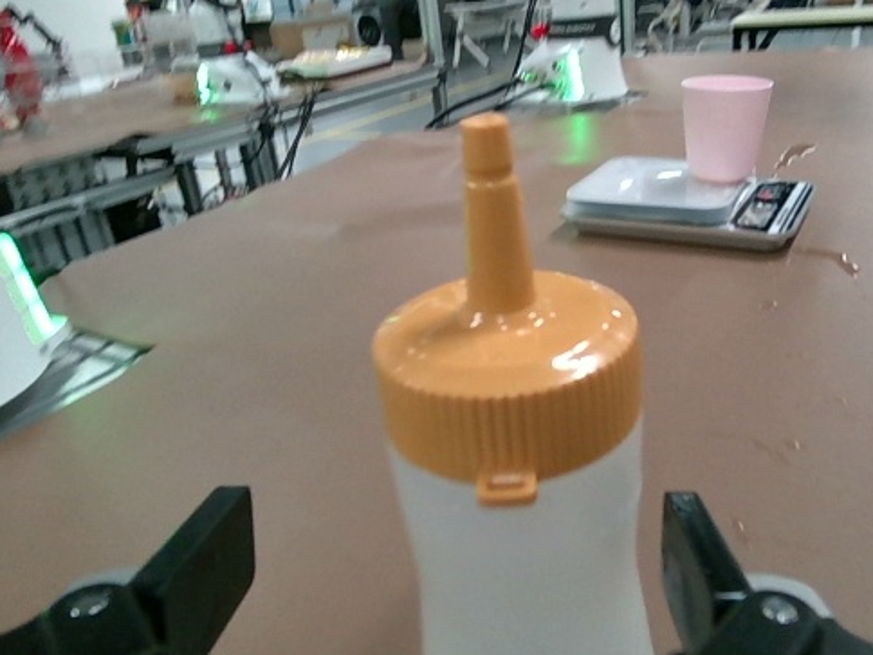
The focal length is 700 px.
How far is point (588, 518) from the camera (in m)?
0.137
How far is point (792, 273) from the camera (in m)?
0.517
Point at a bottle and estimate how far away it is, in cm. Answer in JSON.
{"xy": [514, 538], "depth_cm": 13.5}
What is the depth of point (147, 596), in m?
0.113
